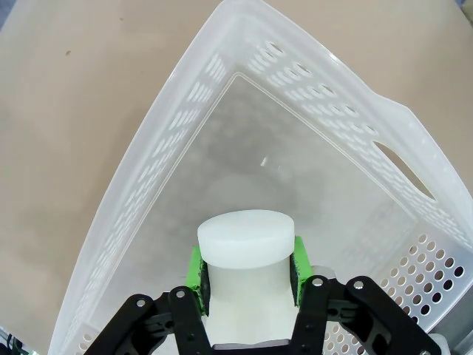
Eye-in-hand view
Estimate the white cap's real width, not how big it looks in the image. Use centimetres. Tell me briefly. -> Around 4.6 centimeters across.
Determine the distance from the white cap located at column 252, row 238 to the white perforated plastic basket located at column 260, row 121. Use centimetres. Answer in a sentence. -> My estimate is 7.0 centimeters.
